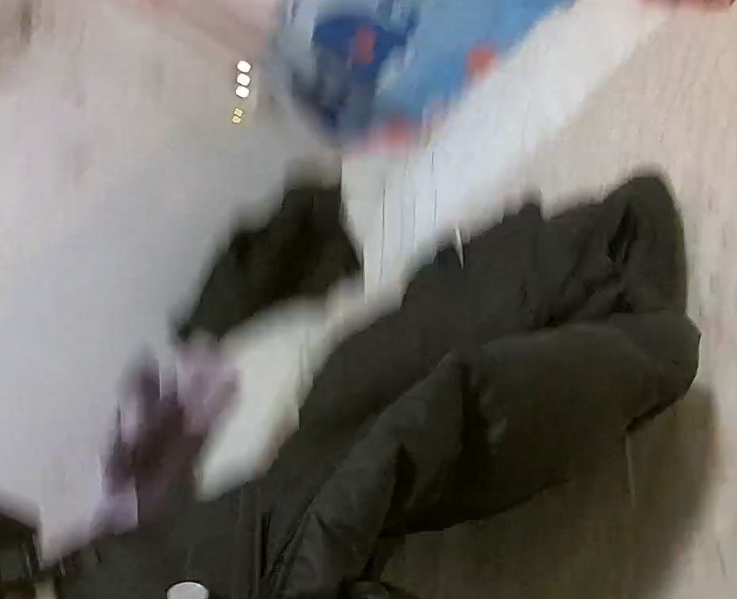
Q1. how far away is pixel x=64, y=197 from the camera in this shot
A1. Along the camera's viewing axis, pixel x=64, y=197 is 1160 millimetres out.

Q2. distance camera pixel x=102, y=309
A2. Seen from the camera, pixel x=102, y=309 lies at a depth of 1129 millimetres.

Q3. Give me the depth of pixel x=415, y=112.
A3. The range from the camera to pixel x=415, y=112 is 1179 millimetres.

Q4. farther from camera: pixel x=228, y=9 or pixel x=267, y=374?
A4. Ranking pixel x=228, y=9 and pixel x=267, y=374 by depth, the farther comes out as pixel x=228, y=9.

Q5. Along the viewing direction, how far away is pixel x=358, y=3?
A5. The range from the camera to pixel x=358, y=3 is 1036 millimetres.

Q6. What's the camera depth reading for pixel x=284, y=284?
A6. The estimated depth of pixel x=284, y=284 from the camera is 1117 millimetres.

